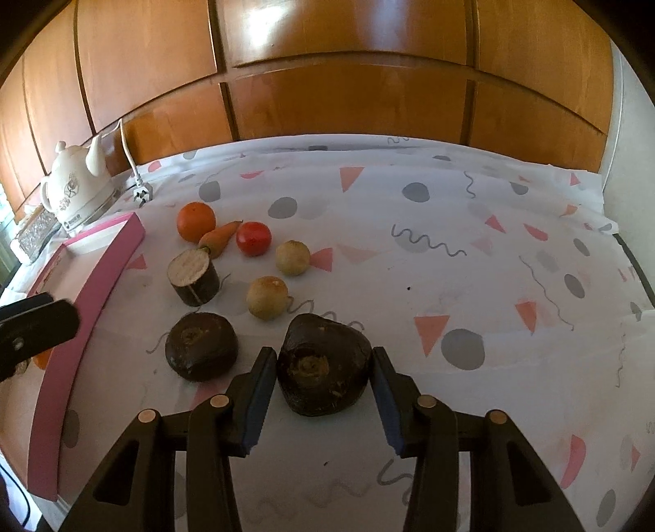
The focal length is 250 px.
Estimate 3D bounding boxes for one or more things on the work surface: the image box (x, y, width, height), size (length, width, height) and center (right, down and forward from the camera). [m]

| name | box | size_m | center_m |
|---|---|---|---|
| small beige potato | [246, 276, 43, 45] | [0.026, 0.021, 0.017] | [-0.037, 0.021, 0.152] |

